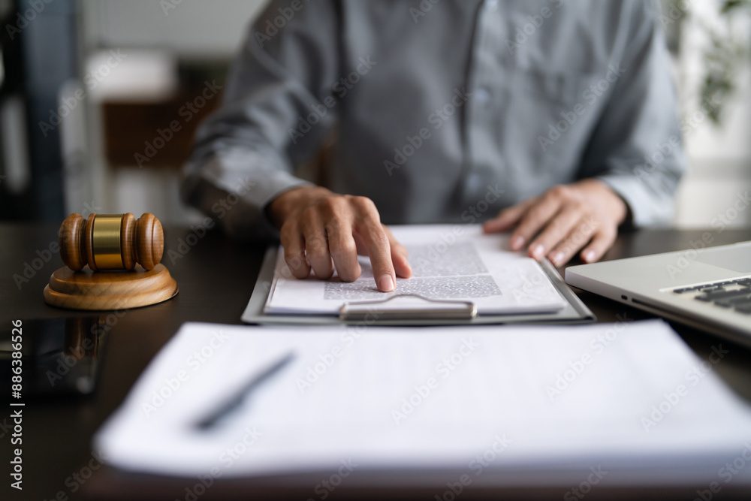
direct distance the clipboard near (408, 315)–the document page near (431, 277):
9 cm.
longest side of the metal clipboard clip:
9 cm.
